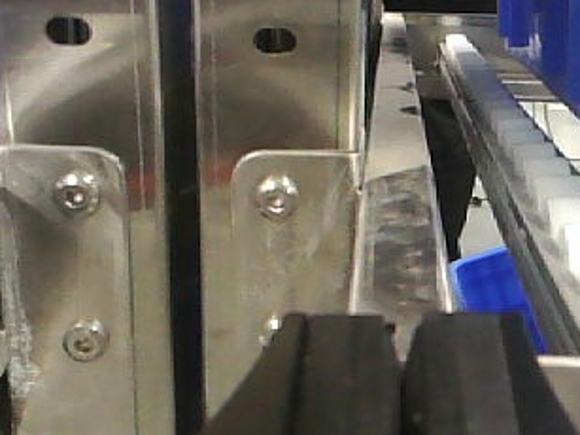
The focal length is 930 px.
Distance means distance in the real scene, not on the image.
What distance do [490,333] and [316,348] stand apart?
1.9 cm

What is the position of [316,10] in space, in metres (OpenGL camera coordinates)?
(0.007, 0.060, -0.269)

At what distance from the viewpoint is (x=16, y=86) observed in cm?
28.3

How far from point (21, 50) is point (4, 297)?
8.1 centimetres

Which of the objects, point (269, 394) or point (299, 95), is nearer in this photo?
point (269, 394)

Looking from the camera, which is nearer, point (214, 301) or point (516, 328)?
point (516, 328)

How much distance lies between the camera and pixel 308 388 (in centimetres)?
9.8

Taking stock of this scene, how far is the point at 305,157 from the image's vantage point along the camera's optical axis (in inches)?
11.54

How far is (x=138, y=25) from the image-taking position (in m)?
0.254

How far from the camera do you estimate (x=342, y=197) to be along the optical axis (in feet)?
0.981

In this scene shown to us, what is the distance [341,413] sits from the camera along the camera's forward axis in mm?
94

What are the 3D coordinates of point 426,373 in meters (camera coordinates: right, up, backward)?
(0.014, -0.016, -0.098)

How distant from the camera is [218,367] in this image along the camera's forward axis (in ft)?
1.075

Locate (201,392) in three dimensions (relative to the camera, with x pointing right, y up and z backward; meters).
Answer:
(-0.029, -0.059, -0.333)

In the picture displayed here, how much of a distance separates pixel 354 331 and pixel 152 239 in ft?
0.629

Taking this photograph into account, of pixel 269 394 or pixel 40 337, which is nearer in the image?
pixel 269 394

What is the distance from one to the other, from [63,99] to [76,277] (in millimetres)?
55

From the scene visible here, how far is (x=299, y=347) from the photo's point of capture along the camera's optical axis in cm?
10.5

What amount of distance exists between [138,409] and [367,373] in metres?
0.241

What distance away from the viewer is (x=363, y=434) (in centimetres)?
9.1

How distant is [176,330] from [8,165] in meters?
0.075
